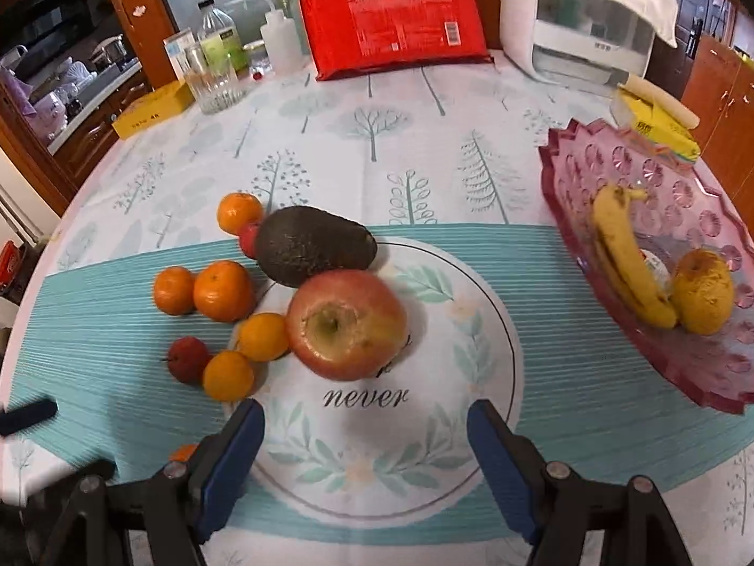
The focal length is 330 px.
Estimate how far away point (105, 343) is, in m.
0.24
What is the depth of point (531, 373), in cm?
19.3
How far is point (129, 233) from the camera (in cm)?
30.8
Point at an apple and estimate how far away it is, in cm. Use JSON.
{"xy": [347, 324], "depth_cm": 16.6}
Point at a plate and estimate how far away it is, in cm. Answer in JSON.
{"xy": [492, 312], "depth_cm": 21.5}
